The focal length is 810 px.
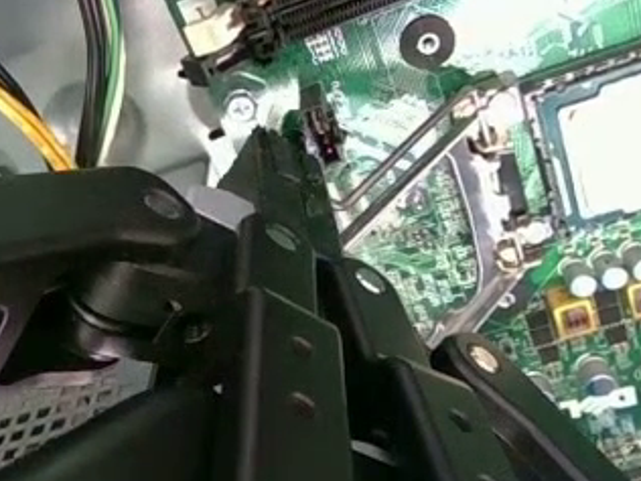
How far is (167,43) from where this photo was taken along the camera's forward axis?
18.5cm

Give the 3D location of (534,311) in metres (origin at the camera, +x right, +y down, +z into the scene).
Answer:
(0.056, 0.019, 0.223)

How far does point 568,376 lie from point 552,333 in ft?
0.057

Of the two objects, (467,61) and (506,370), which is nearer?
(506,370)

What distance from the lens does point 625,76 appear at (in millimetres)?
182

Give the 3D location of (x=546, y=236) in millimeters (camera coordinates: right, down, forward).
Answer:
(55, -1, 207)

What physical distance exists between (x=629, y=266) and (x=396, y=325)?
0.106 meters

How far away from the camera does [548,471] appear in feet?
0.364

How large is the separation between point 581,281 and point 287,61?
0.092 m

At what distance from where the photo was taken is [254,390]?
0.085 metres

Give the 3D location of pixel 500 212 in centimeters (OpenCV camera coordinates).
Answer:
(4.0, -0.7, 19.0)

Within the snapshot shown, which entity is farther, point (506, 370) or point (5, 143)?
point (5, 143)

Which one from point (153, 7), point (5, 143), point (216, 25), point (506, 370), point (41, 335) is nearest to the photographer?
point (41, 335)

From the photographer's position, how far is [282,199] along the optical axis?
0.138 m

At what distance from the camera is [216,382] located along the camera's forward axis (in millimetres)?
93

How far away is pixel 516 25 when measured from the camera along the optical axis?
179mm

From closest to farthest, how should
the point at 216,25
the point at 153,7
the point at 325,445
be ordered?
the point at 325,445 < the point at 216,25 < the point at 153,7

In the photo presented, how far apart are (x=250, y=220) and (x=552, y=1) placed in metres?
0.092

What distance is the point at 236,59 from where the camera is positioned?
0.167 metres

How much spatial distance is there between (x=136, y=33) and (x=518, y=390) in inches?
4.59

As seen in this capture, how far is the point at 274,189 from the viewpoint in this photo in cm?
14.1

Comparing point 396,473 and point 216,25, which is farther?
point 216,25

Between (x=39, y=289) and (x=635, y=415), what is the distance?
0.199 metres
